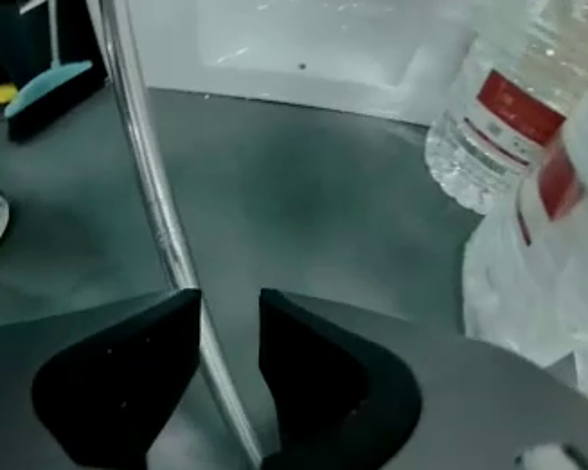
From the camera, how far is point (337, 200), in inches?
19.3 in.
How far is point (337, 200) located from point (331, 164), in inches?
3.3 in.
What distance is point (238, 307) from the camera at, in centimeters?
38.6 cm.
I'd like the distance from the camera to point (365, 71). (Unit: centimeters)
52.2 cm.
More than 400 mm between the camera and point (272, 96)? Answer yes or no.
Yes.
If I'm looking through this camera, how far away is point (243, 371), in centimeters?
35.0 cm.
